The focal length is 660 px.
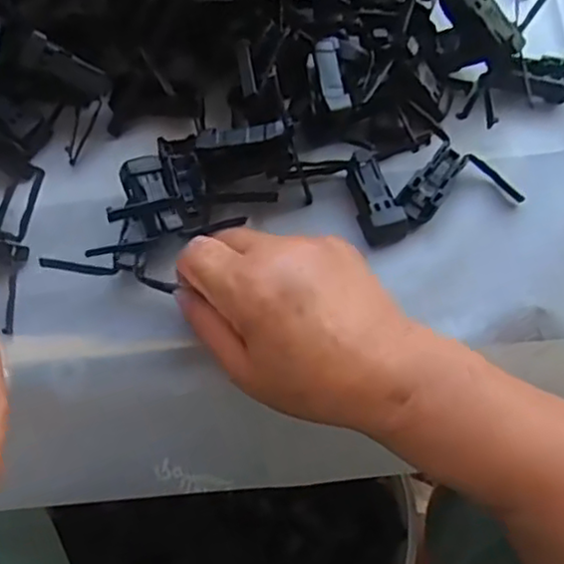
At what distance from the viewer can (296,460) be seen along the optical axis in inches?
13.41

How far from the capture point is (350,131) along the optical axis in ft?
1.239

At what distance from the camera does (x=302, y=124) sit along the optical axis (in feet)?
1.234

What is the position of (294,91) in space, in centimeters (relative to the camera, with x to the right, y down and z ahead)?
(0.6, -10.2, 37.6)

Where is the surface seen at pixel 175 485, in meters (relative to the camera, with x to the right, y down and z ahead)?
(-0.055, 0.106, 0.333)

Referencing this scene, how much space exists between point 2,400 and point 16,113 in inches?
7.20

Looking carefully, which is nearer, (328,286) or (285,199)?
(328,286)

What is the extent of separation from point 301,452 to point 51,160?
8.19 inches

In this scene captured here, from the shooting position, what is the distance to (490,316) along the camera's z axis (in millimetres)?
340

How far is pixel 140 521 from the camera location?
45.0 centimetres

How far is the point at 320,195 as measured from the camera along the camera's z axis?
36.6 centimetres

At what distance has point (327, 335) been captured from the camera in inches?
10.69

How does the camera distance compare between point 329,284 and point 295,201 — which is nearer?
point 329,284

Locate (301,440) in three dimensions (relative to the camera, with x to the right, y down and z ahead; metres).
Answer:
(0.010, 0.083, 0.343)

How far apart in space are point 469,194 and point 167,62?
17.8cm

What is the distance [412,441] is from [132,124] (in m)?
0.229

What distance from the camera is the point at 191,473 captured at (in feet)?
1.099

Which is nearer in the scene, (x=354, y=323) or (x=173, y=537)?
(x=354, y=323)

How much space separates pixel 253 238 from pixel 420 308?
103mm

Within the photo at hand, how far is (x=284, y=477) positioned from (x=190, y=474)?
49 mm

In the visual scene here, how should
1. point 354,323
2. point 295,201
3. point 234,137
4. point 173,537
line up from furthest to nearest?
point 173,537 → point 295,201 → point 234,137 → point 354,323

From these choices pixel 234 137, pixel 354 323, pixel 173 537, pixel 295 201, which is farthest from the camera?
pixel 173 537

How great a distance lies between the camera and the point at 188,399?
33.6 cm
